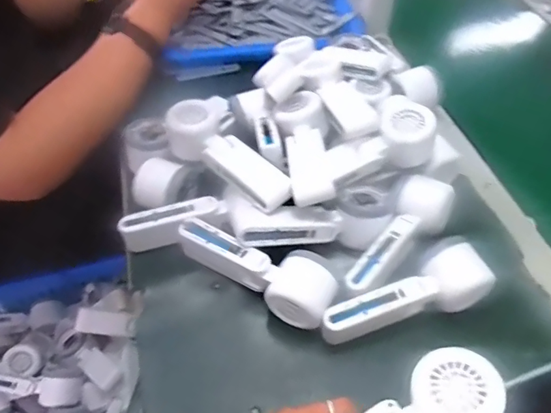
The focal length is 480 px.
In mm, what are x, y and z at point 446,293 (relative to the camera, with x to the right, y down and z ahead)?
(157, 80, 444)

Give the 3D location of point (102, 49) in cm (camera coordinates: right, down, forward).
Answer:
(-21.7, -19.7, 60.7)

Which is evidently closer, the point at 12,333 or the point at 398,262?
the point at 398,262

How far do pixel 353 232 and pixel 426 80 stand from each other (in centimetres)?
27.1

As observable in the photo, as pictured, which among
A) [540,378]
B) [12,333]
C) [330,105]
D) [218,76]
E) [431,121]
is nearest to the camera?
[540,378]

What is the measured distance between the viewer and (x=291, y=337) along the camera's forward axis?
0.458 m

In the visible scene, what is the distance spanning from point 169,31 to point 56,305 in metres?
0.534

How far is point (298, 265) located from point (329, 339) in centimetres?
7.5

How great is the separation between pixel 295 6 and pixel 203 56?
182 millimetres

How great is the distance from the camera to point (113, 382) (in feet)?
2.379

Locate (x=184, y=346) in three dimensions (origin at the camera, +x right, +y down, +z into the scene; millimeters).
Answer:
(-82, 126, 436)

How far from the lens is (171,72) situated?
2.251ft

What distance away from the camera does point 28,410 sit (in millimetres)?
758

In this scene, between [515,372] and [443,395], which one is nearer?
[443,395]

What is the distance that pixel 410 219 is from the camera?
0.488 metres

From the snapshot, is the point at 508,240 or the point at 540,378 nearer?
the point at 540,378

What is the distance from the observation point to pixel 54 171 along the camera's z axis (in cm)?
63.3

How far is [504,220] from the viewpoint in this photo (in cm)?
55.0

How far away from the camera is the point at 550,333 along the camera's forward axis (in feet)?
1.467

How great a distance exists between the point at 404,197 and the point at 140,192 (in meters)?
0.279

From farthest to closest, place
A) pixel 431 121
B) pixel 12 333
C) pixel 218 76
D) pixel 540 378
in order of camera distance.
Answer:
pixel 12 333 → pixel 218 76 → pixel 431 121 → pixel 540 378

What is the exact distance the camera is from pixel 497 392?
0.307 m

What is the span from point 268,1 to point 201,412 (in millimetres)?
619
